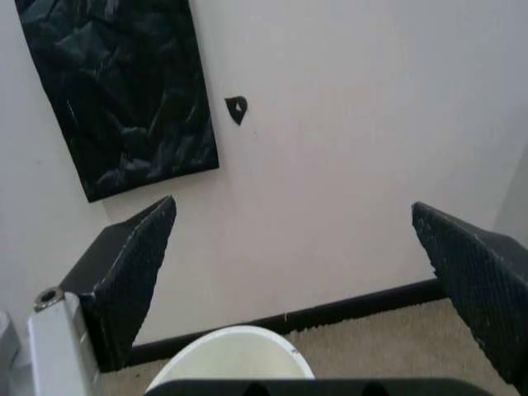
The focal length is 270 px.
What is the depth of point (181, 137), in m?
0.56
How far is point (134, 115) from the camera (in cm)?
53.7
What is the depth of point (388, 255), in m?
0.69
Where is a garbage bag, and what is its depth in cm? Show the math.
Position in the image: (118, 65)
Edges: (50, 101), (199, 61)
Apparent span = sqrt((199 - 50)^2 + (101 - 61)^2) = 154 px
True span ≈ 29.0 cm
Distance = focal length * true span / apparent span = 270 * 29.0 / 154 = 50.8 cm
